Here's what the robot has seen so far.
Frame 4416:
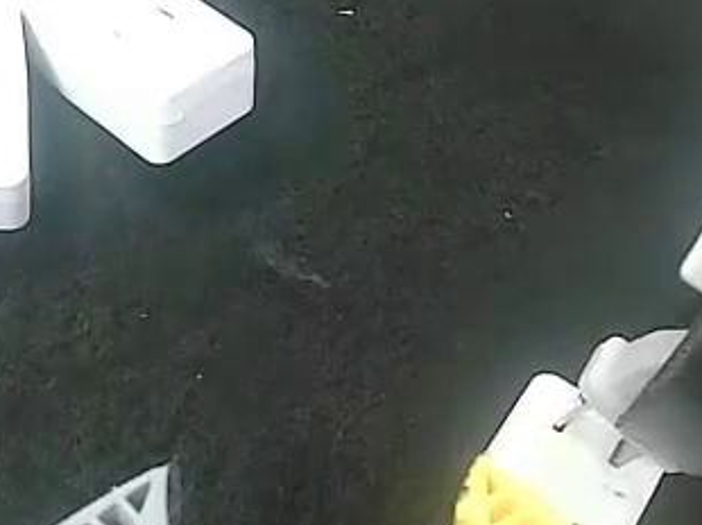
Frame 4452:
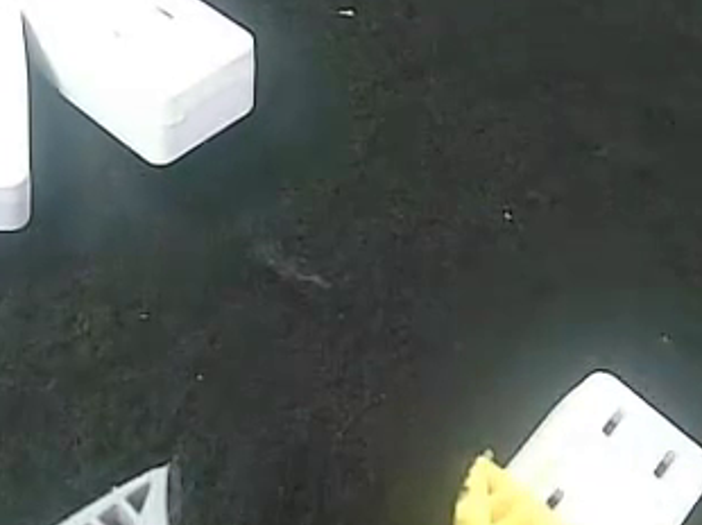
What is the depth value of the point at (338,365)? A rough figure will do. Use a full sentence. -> The estimated depth of the point at (338,365) from the camera is 22 cm.
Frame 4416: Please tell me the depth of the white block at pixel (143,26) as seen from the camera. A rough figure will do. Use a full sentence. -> Seen from the camera, the white block at pixel (143,26) lies at a depth of 22 cm.
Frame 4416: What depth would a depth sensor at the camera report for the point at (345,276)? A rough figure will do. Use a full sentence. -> The camera's distance to the point at (345,276) comes out to 23 cm.
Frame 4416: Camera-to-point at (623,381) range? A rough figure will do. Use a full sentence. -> The camera's distance to the point at (623,381) comes out to 18 cm.
